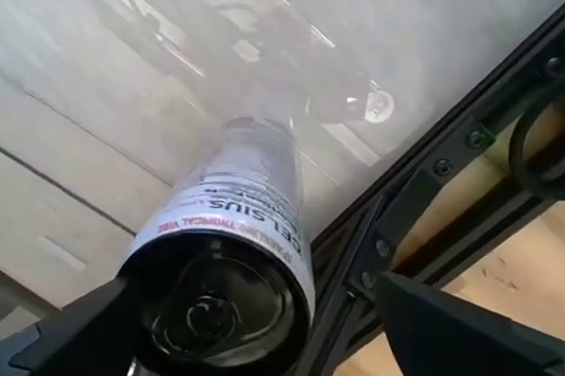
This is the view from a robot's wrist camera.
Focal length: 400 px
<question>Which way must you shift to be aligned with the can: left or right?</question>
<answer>left</answer>
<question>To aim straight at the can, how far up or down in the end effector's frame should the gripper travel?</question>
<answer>up by 9 mm</answer>
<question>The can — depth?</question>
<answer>104 mm</answer>
